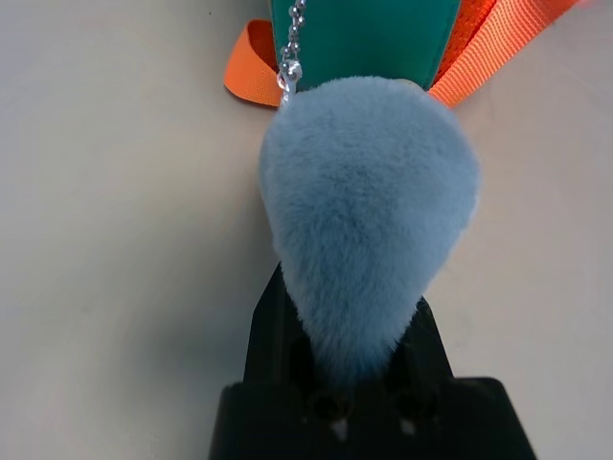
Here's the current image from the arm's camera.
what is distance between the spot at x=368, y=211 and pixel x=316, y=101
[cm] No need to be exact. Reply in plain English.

The real-world distance between the spot at x=368, y=211 and pixel x=316, y=101 is approximately 3 cm.

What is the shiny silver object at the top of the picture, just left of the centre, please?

A ball chain

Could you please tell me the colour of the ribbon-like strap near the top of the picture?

Bright orange

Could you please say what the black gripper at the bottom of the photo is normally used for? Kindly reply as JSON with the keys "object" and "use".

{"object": "gripper", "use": "grasping and holding objects"}

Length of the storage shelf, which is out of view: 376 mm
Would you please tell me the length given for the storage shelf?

The storage shelf's length is given as 376 mm.

